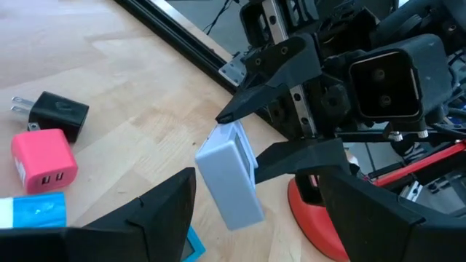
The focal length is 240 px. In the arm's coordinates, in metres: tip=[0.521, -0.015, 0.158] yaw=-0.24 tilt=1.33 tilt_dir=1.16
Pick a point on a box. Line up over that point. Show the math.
Box: pixel (229, 178)
Going straight down, the gripper lands at: (254, 177)
Offset right in the image ≈ -0.016 m
Offset up in the image ≈ -0.013 m
Image right, in the arm's axes = (cos(yaw), sin(yaw)) = (cos(-0.24), sin(-0.24)) = (0.971, -0.238)
Image up, in the arm's axes = (-sin(yaw), cos(yaw)) = (0.238, 0.971)
Move = offset right × image right + offset up × image up = -0.016 × (0.971, -0.238) + (-0.013) × (0.238, 0.971) = (-0.019, -0.009) m
New position = tip + move = (0.521, -0.015) + (-0.019, -0.009) = (0.502, -0.024) m
Distance to move = √((-0.019)² + (-0.009)²) = 0.021 m
Lined up before the move (within 0.02 m)? 0.021 ≥ 0.02, so no
